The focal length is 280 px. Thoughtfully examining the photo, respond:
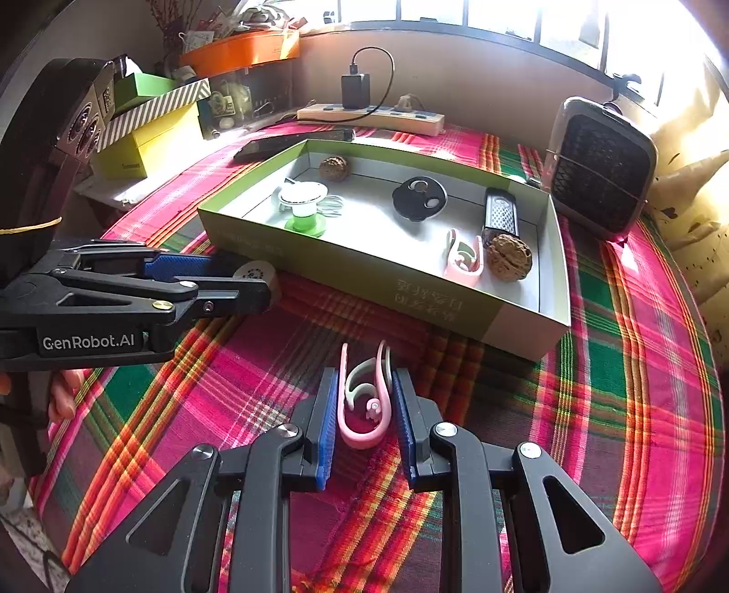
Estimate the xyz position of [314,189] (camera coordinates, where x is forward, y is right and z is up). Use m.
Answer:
(0.181, -0.033, 0.081)

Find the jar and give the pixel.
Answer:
(255, 274)

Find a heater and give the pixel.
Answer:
[602, 169]

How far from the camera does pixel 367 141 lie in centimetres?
33.7

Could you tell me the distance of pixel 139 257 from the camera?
0.406 feet

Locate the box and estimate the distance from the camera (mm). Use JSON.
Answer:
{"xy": [365, 274], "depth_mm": 144}

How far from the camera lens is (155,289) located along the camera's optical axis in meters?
0.083

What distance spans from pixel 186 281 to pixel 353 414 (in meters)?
0.089

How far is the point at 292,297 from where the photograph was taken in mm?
165

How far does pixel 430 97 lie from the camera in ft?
1.452

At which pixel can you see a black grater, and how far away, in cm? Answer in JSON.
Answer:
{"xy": [500, 212], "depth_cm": 18.1}

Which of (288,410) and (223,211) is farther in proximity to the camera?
(223,211)

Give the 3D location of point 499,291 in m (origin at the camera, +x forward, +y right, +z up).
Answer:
(0.164, 0.087, 0.009)

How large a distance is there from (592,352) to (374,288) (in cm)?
14.8

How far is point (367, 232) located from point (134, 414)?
0.198 meters

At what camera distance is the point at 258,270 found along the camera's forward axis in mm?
152

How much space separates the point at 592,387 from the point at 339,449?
0.147 m

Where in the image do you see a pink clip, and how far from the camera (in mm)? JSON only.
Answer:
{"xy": [362, 411], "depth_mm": 109}

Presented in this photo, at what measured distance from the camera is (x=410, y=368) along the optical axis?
135 mm

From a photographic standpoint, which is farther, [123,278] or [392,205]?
[392,205]

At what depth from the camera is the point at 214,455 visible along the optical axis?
62 mm
